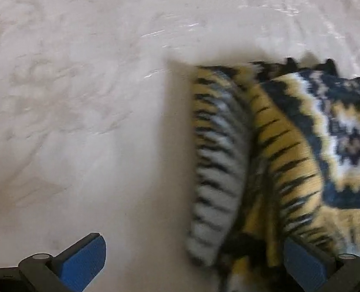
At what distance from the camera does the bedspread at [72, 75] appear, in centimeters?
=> 19.5
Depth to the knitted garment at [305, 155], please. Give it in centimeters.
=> 20.9
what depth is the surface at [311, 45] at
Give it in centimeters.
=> 28.6
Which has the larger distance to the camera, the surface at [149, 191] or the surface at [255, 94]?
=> surface at [255, 94]
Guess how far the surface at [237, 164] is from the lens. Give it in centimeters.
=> 20.9
